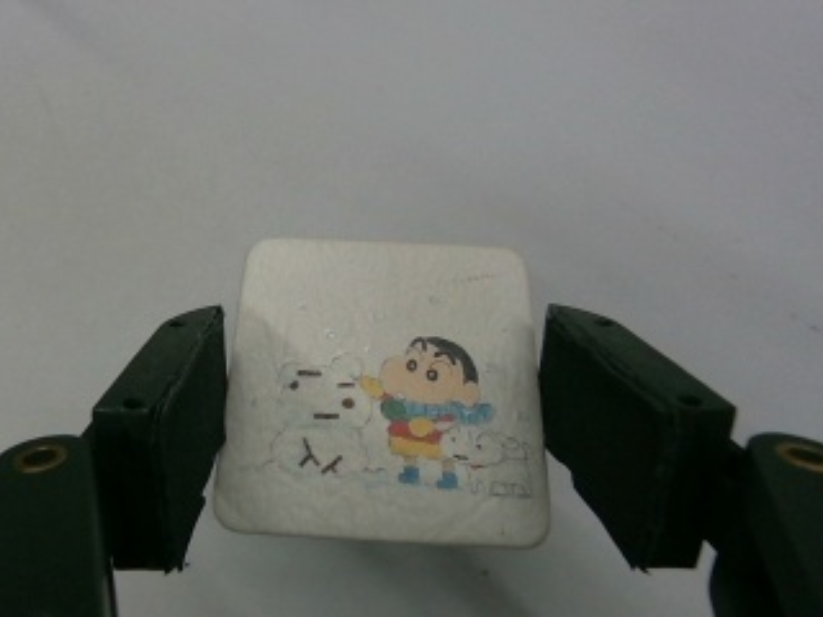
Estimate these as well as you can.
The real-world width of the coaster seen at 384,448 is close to 5.0 cm.
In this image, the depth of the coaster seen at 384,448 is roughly 8.6 cm.
